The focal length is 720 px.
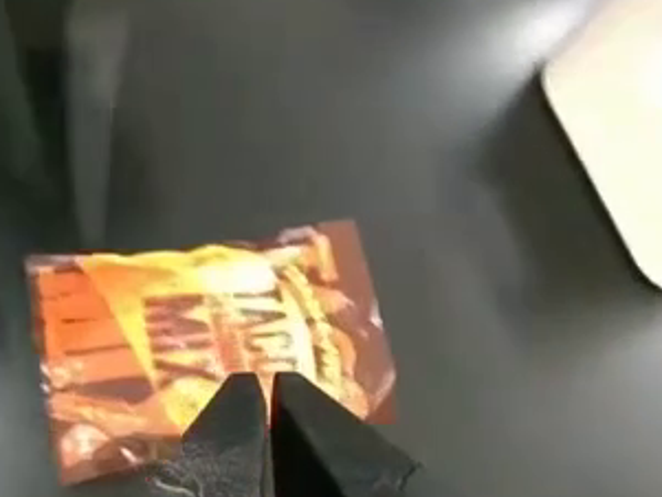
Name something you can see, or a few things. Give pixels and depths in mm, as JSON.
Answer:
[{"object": "packet", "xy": [203, 337], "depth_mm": 245}]

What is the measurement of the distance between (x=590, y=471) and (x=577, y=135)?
14.2cm

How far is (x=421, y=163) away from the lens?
0.31m

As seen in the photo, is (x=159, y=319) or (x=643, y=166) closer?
(x=159, y=319)

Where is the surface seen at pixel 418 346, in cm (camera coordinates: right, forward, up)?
(3.2, 28.2, -3.8)

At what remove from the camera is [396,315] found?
283 mm

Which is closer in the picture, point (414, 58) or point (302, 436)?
point (302, 436)

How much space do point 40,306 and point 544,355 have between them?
196mm

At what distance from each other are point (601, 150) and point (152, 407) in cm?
21.6

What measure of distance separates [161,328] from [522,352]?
14.5 centimetres

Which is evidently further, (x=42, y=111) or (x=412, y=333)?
(x=412, y=333)

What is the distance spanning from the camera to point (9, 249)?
237 millimetres

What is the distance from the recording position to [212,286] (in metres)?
0.25

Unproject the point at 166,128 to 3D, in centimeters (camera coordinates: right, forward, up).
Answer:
(-6.4, 27.3, 4.6)

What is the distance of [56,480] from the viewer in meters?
0.22

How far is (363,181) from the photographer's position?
11.70 inches

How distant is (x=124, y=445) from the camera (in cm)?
22.5

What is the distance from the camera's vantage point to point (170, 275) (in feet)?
0.82
